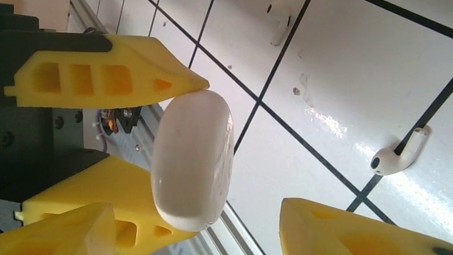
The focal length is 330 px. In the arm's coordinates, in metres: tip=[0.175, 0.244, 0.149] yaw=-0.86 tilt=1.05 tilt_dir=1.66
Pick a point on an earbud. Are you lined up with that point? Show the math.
Earbud: pixel (385, 163)
Going straight down, the gripper lands at: (208, 214)
Error right in the picture ≈ -0.007 m, ignoring height (the point only appears right of the landing spot because of the viewpoint)
Error up in the picture ≈ 0.002 m
Picture right, in the arm's axes = (cos(yaw), sin(yaw)) = (cos(-0.86), sin(-0.86)) = (0.652, -0.758)
Picture up, in the arm's axes = (-sin(yaw), cos(yaw)) = (0.758, 0.652)
Move = error right * picture right + error up * picture up = -0.007 * (0.652, -0.758) + 0.002 * (0.758, 0.652) = (-0.003, 0.007) m
Target = tip + move = (0.175, 0.244) + (-0.003, 0.007) = (0.172, 0.251) m
Length of the move = sqrt((-0.003)^2 + 0.007^2) = 0.008 m
Lined up (within 0.02 m)? 0.008 < 0.02, so yes
